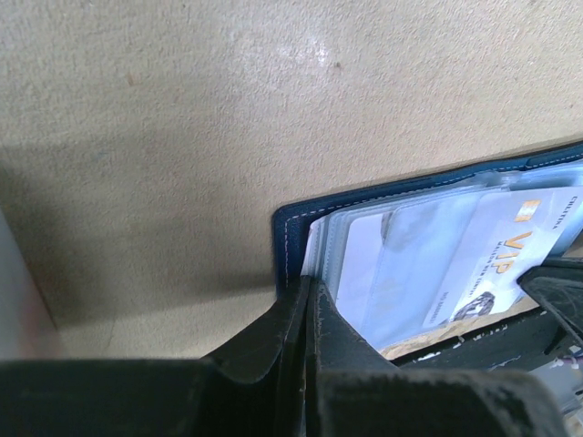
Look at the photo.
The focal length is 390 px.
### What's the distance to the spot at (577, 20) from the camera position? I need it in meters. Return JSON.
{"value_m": 0.113}

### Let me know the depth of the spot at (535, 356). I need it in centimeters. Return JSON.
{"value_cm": 34.9}

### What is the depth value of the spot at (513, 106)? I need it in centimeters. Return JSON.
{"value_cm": 12.9}

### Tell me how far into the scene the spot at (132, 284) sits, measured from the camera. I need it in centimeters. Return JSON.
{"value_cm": 12.3}

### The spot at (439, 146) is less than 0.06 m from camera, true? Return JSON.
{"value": false}

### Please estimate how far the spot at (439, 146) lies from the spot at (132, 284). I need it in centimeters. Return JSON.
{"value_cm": 10.8}

